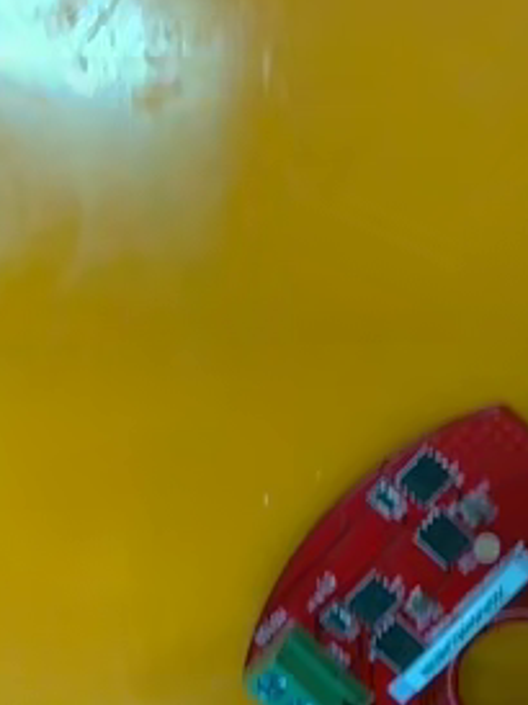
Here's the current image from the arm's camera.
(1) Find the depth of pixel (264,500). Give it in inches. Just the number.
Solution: 5.7
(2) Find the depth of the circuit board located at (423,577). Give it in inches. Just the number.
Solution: 5.6
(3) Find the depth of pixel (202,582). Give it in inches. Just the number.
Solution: 5.8
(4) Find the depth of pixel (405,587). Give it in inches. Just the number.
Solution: 5.6
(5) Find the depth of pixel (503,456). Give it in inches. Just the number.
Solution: 5.6
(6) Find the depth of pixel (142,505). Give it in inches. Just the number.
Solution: 5.7
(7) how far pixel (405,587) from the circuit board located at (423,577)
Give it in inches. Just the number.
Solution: 0.1
